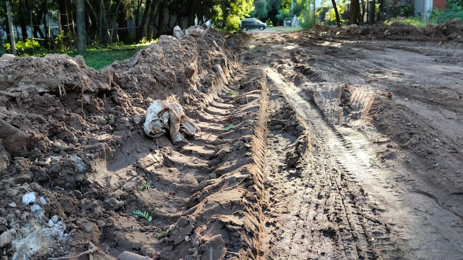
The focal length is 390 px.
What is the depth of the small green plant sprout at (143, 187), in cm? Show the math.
Opposite edges: (137, 188), (150, 185)
True span ≈ 16.3 cm
Apparent span = √((150 − 137)² + (188 − 185)²) = 13 px
Distance from the camera = focal length × true span / apparent span = 390 × 16.3 / 13 = 489.0 cm
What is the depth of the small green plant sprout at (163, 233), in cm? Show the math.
Opposite edges: (155, 238), (174, 225)
True span ≈ 22.3 cm
Apparent span = √((174 − 155)² + (238 − 225)²) = 23 px
Distance from the camera = focal length × true span / apparent span = 390 × 22.3 / 23 = 378.1 cm
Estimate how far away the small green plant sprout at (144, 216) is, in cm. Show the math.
Opposite edges: (133, 211), (152, 219)
True span ≈ 22.6 cm
Apparent span = √((152 − 133)² + (219 − 211)²) = 21 px
Distance from the camera = focal length × true span / apparent span = 390 × 22.6 / 21 = 419.7 cm
